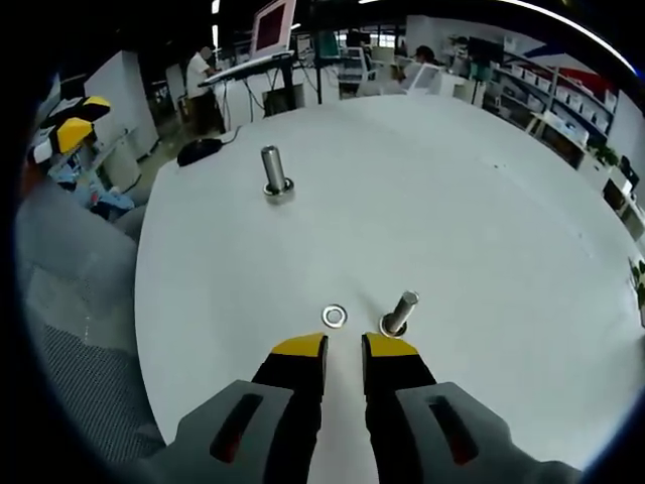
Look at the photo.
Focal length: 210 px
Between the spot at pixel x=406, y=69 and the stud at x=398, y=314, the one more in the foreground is the stud at x=398, y=314.
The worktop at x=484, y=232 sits 201 mm from the camera.
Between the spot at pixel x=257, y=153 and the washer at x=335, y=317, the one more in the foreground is the washer at x=335, y=317.
